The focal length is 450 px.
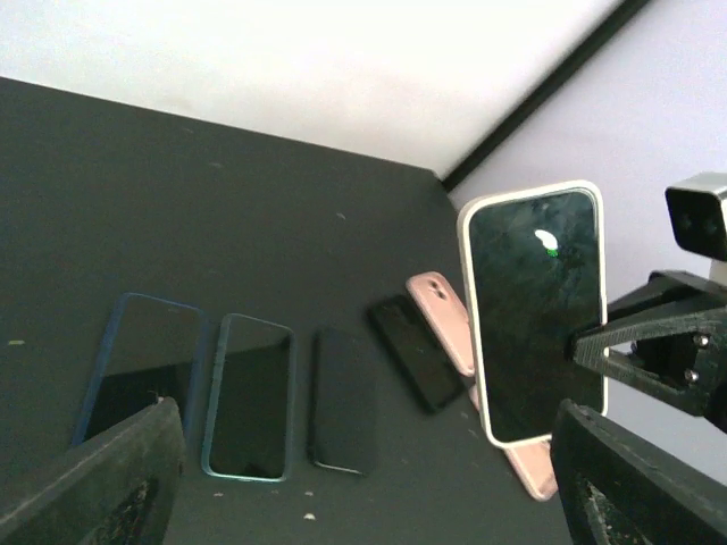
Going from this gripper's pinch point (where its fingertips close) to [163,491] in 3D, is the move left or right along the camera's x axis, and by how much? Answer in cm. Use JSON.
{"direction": "left", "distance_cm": 4.0}

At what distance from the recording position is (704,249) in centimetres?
25.0

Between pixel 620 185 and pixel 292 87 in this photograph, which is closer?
pixel 292 87

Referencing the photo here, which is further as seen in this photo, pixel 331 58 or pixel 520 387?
pixel 331 58

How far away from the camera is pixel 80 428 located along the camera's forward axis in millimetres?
307

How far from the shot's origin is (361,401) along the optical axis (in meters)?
0.460

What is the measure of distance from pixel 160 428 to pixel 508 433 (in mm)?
221

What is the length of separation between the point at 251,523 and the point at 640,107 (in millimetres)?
765

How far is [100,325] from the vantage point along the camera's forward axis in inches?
14.03

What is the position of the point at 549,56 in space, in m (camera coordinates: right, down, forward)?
(0.306, -0.365, 0.734)

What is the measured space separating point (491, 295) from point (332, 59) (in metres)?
0.463

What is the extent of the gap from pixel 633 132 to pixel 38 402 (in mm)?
816

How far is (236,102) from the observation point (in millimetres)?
577

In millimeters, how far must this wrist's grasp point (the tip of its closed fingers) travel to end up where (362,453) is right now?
357

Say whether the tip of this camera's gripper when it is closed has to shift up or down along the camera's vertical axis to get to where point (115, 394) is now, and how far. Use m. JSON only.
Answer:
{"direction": "down", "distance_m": 0.055}

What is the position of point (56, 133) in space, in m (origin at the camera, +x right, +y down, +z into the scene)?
(-0.303, -0.140, 0.432)

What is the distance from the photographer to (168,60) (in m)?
0.494

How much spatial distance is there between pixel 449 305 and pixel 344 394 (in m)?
0.253

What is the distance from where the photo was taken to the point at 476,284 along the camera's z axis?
23.1cm

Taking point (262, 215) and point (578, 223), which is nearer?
point (578, 223)

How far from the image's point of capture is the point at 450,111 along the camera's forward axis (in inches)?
30.03

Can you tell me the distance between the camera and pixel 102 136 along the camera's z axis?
0.463m

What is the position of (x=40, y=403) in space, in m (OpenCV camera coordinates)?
(-0.224, 0.088, 0.304)

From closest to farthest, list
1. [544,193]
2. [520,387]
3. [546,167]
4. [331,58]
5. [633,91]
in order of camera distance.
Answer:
[544,193]
[520,387]
[331,58]
[633,91]
[546,167]

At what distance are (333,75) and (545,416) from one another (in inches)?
20.22

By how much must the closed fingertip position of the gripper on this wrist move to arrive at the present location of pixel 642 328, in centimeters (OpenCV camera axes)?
(14.8, -0.5, 14.1)

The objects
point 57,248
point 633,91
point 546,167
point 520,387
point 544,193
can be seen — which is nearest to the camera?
point 544,193
